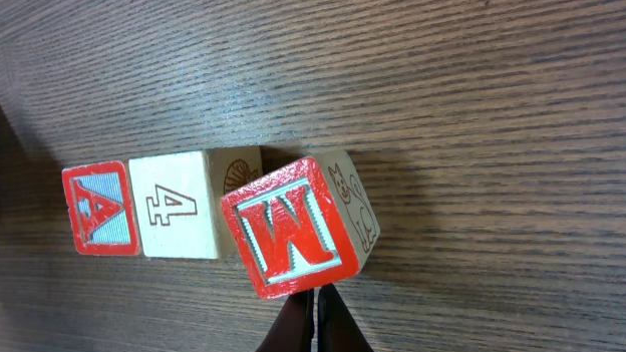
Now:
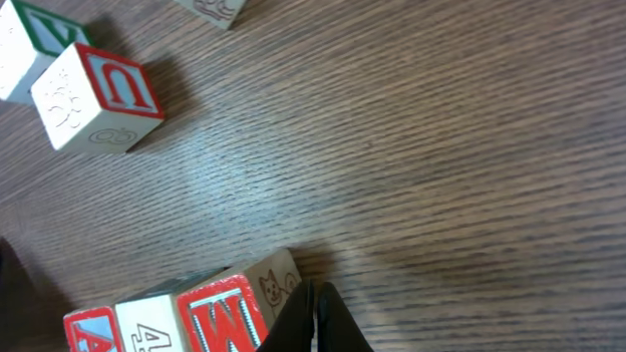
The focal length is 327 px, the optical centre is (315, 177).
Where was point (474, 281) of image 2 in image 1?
[579, 191]
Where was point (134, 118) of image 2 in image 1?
out of view
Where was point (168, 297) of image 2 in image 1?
[200, 155]
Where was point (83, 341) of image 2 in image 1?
[85, 201]
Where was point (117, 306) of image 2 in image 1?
[132, 162]
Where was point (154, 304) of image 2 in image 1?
[181, 162]
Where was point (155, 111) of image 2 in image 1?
out of view
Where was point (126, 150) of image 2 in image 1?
out of view
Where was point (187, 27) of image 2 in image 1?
out of view
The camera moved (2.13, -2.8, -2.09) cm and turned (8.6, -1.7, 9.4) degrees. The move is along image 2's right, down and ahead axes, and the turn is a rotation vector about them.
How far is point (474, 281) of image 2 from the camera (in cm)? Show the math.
Match in image 1: (579, 191)
Lens distortion: small
Corrected for the turn = (579, 191) rotated by (-8.6, 1.7, -9.4) degrees = (600, 196)
Disparity in x = 600 − 474 = 126 px
Pixels from centre = 600 − 315 = 285 px
Depth = (focal length × move right − pixels from centre × move ahead) / disparity = (327 × 2.13 − 285 × (-2.09)) / 126 = (696.51 − (-595.65)) / 126 = 1292.16 / 126 = 10.3 cm
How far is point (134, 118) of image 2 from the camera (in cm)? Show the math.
Match in image 1: out of view, so can't triangulate
Estimated depth ≈ 12.8 cm
